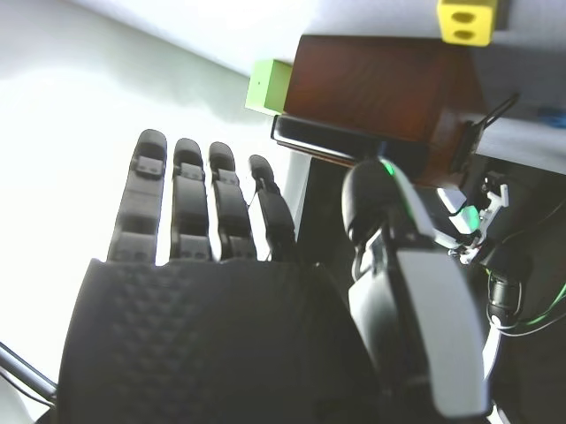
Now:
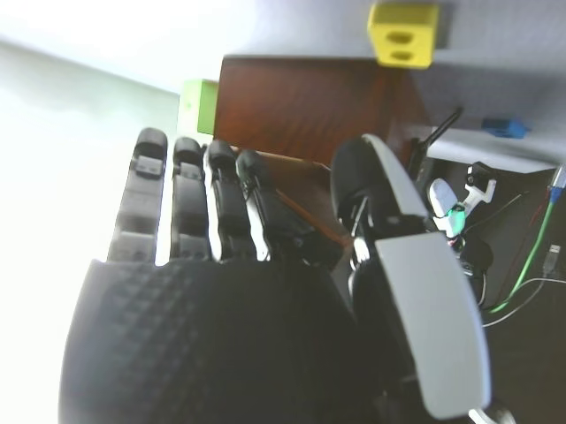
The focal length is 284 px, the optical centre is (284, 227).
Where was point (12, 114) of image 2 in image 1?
[108, 82]
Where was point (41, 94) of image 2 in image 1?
[132, 67]
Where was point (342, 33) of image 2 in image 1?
[413, 14]
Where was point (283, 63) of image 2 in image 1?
[354, 42]
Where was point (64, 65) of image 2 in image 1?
[153, 43]
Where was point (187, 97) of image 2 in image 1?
[257, 75]
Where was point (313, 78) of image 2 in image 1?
[381, 55]
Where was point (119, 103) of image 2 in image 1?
[194, 80]
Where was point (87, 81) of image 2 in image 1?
[170, 58]
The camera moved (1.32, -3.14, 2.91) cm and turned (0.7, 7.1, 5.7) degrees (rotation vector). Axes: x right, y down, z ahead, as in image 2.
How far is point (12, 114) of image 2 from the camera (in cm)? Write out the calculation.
Same point in image 1: (108, 82)
Lens distortion: too large to triangulate
Estimated depth ~ 28.2 cm
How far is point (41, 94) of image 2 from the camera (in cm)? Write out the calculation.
Same point in image 1: (132, 67)
Lens distortion: too large to triangulate
Estimated depth ~ 29.2 cm
